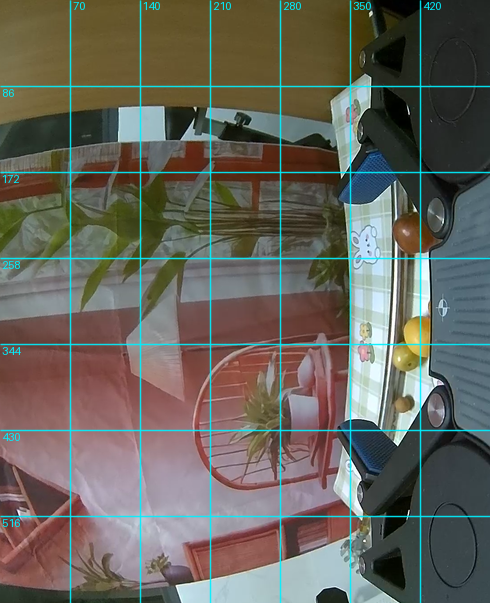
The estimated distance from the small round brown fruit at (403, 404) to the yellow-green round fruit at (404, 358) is 9.2 cm.
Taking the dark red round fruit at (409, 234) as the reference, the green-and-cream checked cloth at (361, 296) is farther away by 20.8 cm.
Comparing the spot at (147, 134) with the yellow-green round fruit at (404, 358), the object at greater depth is the spot at (147, 134).
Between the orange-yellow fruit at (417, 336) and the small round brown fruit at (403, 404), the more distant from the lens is the small round brown fruit.
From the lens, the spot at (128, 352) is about 69.5 cm away.
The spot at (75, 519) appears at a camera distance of 64.7 cm.
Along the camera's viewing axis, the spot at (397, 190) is 44.1 cm out.
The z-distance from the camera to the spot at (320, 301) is 83.8 cm.
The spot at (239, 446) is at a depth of 77.7 cm.
